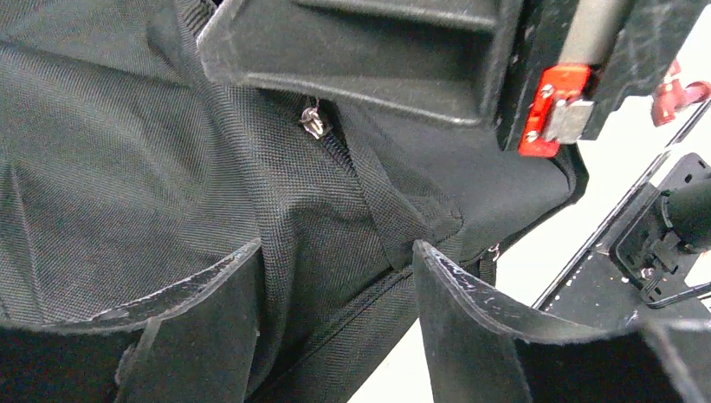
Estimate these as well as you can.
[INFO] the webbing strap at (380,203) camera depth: 14.0 cm
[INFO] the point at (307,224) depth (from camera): 13.5 cm
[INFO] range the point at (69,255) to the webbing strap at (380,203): 14.8 cm
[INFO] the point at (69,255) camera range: 17.2 cm
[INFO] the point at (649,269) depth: 34.9 cm
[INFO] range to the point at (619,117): 42.8 cm
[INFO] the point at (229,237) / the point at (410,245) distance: 8.6 cm
